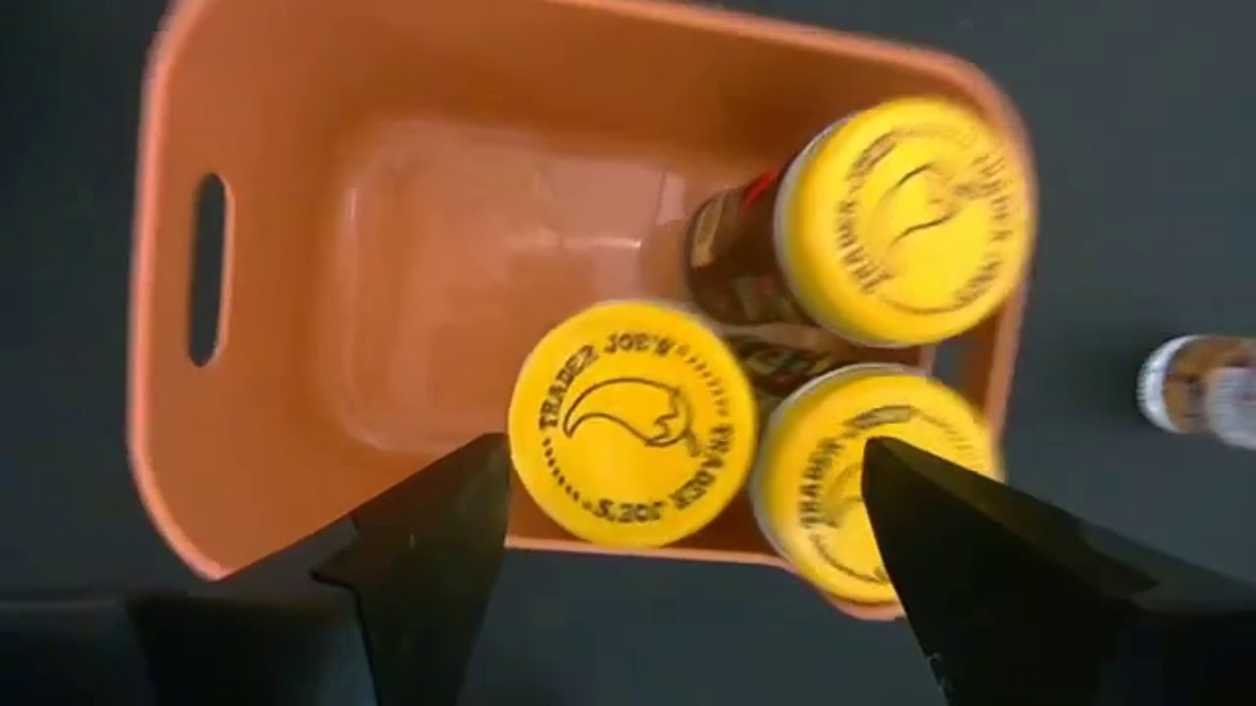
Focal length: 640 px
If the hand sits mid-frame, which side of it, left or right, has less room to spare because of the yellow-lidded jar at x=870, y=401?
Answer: Right.
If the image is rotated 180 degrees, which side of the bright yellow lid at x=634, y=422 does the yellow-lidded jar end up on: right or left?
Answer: Left.
